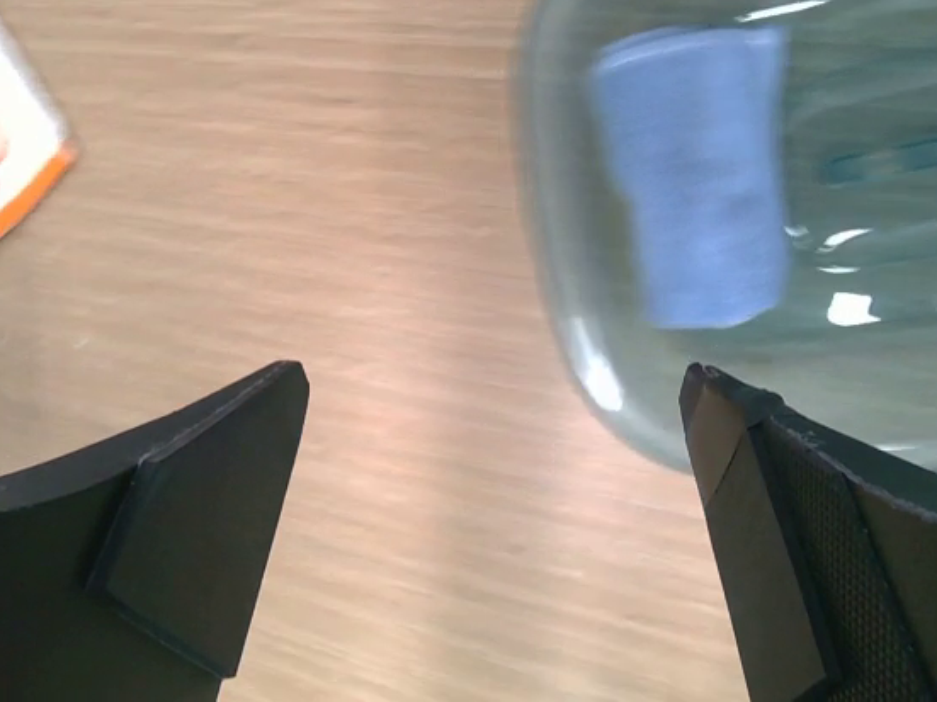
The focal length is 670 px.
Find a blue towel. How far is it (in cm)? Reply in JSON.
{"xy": [687, 99], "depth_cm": 29.6}
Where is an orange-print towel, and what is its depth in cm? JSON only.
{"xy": [14, 150], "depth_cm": 47.3}
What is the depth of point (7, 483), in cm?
7.6
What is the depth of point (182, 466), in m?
0.09
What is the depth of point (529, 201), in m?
0.38
